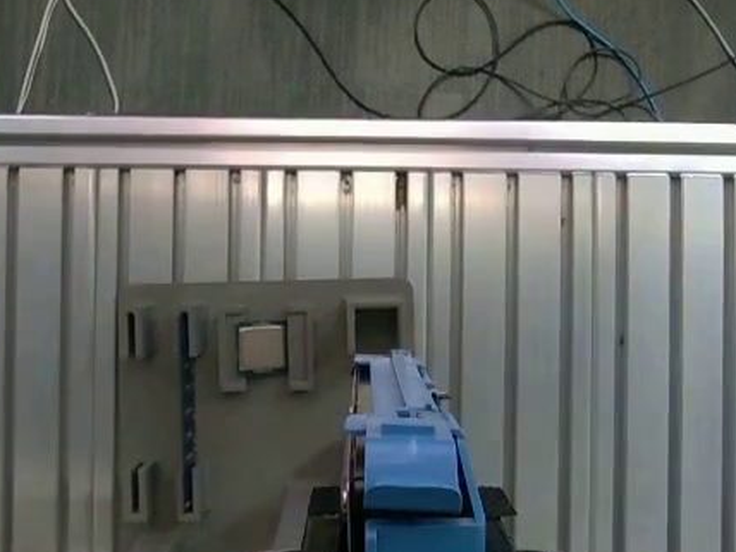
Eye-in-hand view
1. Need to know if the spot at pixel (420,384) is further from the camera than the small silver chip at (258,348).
no
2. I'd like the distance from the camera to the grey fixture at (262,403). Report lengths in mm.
approx. 482 millimetres
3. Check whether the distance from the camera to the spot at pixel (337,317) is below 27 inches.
yes
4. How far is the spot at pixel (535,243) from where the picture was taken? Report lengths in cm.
approx. 49.6 centimetres
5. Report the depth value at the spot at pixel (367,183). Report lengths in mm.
approx. 492 millimetres
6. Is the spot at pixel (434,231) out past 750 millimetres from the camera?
no
